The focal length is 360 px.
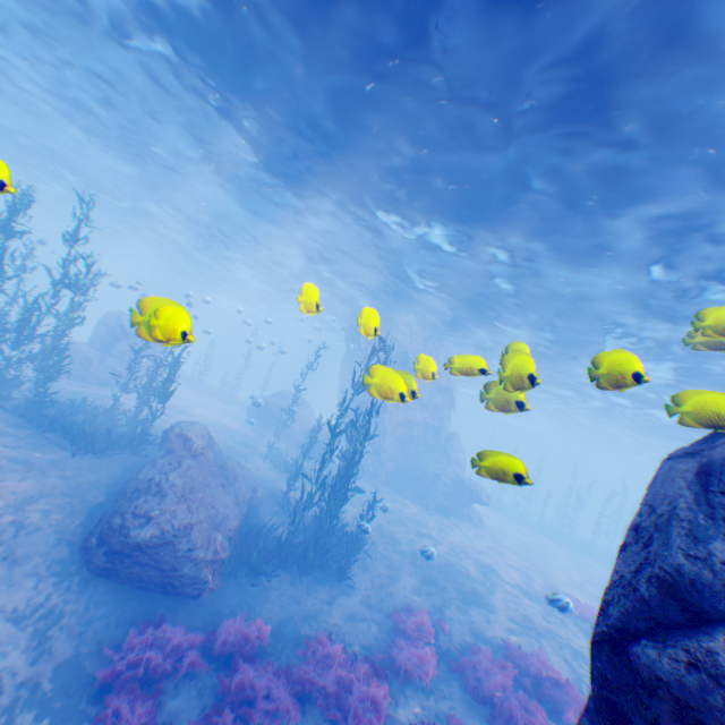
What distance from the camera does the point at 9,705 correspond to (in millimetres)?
6223

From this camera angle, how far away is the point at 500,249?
14555 millimetres

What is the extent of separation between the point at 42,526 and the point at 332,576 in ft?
28.4

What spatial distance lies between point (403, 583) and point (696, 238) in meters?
14.5

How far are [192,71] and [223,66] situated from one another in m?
1.60

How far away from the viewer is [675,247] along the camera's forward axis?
35.4ft

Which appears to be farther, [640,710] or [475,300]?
[475,300]

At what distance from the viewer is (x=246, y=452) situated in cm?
2053

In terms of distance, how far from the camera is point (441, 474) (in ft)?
85.7

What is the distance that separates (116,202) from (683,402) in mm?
38042

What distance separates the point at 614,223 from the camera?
1084cm

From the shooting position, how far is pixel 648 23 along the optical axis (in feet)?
20.4

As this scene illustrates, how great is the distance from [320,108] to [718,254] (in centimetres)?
1244

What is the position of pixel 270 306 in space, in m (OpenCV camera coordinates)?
(-12.66, -7.69, 49.72)

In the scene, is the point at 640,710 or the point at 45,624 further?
the point at 45,624

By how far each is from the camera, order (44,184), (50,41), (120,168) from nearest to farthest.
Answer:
(50,41) < (120,168) < (44,184)

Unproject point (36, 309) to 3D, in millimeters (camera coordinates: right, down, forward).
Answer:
(-11708, -1894, 13031)

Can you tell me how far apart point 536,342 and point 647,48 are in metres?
17.9

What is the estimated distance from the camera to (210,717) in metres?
6.93

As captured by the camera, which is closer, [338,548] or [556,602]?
[556,602]

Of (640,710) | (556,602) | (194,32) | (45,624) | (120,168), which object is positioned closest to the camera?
(640,710)

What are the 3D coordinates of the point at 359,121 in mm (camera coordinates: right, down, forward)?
(-86, -7274, 10953)

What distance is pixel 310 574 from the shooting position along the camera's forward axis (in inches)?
498
